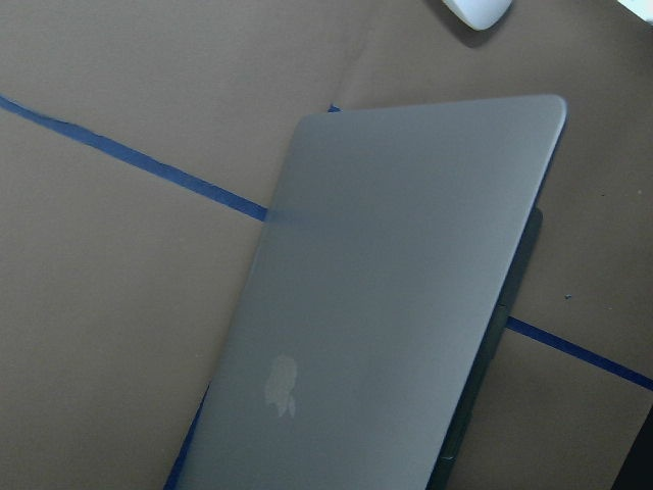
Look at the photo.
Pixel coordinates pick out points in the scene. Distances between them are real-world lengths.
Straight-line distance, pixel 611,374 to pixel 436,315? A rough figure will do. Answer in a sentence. The estimated distance from pixel 436,315 to pixel 611,374 is 35 cm.
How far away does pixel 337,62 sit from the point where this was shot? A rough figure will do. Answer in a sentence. The distance from the camera to pixel 337,62 is 33 cm.
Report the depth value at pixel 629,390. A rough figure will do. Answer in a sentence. The picture puts pixel 629,390 at a depth of 44 cm.
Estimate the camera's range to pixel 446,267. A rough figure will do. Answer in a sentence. Seen from the camera, pixel 446,267 lies at a depth of 17 cm.
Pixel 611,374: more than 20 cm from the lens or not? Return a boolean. True
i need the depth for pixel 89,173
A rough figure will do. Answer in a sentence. Pixel 89,173 appears at a camera distance of 30 cm.
